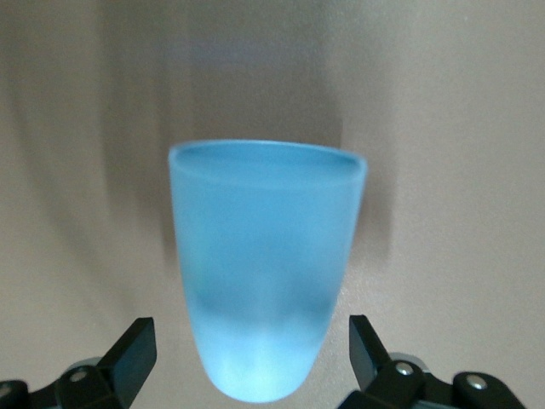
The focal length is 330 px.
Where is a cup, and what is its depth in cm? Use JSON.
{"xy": [266, 210], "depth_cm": 10.1}
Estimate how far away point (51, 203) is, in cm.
18.3
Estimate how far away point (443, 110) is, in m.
0.158
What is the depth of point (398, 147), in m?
0.163
